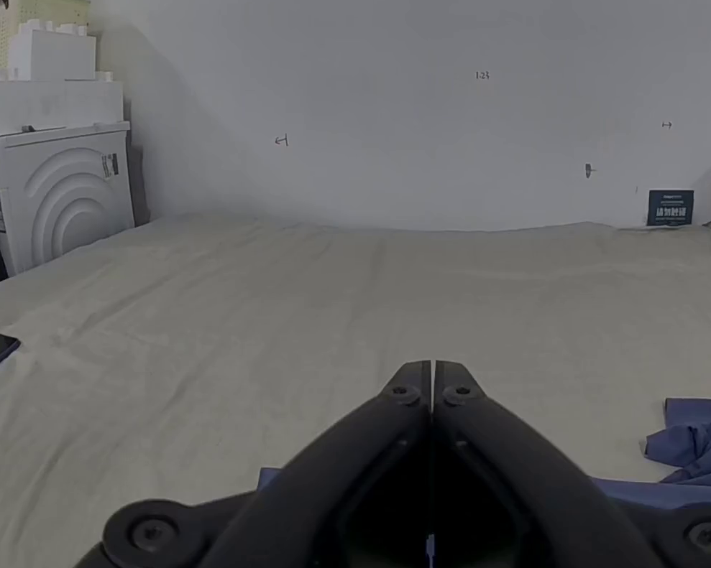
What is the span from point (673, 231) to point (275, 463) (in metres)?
1.198

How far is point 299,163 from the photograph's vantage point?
1.298m

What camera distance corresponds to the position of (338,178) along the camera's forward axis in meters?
1.282

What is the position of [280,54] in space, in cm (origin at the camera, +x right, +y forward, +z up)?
(-27.3, 117.3, 72.5)

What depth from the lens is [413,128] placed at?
1.162m

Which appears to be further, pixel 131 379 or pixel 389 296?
pixel 389 296

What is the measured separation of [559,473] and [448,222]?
123.0cm

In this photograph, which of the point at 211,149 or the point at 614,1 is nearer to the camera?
the point at 614,1

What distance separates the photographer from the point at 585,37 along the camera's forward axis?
913 millimetres

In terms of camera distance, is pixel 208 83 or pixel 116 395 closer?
pixel 116 395

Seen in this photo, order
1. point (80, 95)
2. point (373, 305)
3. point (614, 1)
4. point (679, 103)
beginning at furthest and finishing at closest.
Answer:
point (80, 95) > point (679, 103) > point (614, 1) > point (373, 305)

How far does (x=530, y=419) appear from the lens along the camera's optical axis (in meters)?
0.431

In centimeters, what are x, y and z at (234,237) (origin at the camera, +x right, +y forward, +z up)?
(-34.5, 113.7, 12.1)

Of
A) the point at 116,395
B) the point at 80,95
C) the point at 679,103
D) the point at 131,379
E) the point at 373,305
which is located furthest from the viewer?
the point at 80,95

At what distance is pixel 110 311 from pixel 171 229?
22.41 inches

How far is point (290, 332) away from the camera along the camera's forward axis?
65.2 cm

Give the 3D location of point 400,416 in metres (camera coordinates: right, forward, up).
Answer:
(0.009, 0.090, -0.030)

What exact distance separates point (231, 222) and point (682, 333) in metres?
1.248

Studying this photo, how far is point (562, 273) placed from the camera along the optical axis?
786 mm

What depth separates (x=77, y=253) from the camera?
97.0 cm

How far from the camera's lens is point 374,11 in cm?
104.7

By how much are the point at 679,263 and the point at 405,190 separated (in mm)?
819

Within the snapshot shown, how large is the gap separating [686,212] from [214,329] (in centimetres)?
139.6
